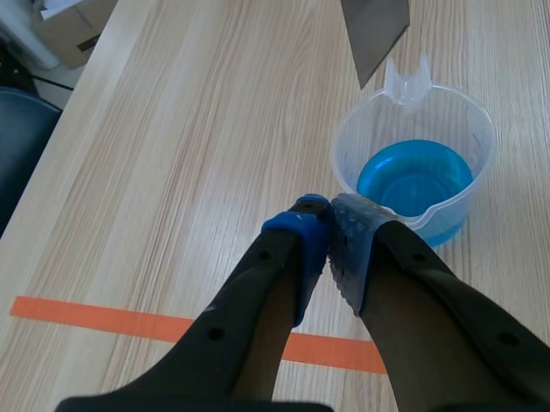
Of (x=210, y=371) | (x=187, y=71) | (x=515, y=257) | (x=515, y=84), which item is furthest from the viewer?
(x=187, y=71)

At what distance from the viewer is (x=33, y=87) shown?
2034mm

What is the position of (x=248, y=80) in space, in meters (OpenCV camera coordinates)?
(-0.028, -0.136, 0.437)

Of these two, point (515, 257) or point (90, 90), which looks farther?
point (90, 90)

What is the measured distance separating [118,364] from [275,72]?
316 mm

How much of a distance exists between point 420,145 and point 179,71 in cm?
31.7

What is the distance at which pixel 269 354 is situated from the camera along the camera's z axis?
0.085 meters

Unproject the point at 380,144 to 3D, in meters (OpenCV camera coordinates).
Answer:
(0.077, -0.045, 0.291)

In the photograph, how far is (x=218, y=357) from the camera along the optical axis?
66mm

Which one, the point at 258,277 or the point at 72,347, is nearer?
the point at 258,277

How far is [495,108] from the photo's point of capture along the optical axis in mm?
321

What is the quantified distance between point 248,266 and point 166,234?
0.299 meters

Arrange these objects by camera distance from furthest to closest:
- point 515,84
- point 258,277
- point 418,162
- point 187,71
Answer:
point 187,71 → point 515,84 → point 418,162 → point 258,277

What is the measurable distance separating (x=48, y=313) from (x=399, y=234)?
0.380 metres

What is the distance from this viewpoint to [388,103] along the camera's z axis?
262 mm

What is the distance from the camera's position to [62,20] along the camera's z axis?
186.5 cm

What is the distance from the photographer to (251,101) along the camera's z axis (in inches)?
16.53

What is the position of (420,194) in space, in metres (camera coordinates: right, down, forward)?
(0.108, -0.009, 0.292)

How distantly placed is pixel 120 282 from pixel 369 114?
26.1cm

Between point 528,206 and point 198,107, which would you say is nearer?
point 528,206

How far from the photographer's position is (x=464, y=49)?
1.180ft

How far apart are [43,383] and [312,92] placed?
35.8cm

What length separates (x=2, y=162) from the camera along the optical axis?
51.0cm
